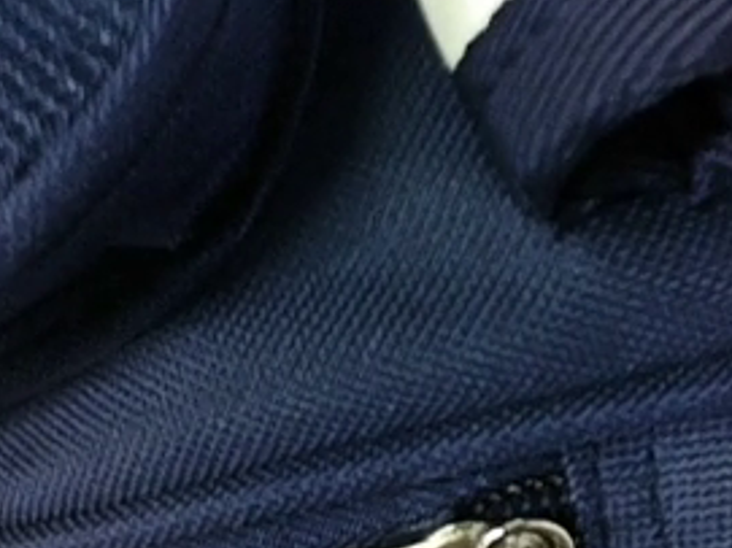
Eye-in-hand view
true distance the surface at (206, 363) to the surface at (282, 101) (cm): 2
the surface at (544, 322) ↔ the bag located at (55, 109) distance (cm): 4
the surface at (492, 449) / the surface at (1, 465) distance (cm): 4
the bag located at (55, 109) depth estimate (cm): 6
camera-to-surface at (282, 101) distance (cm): 7
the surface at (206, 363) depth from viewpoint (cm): 7
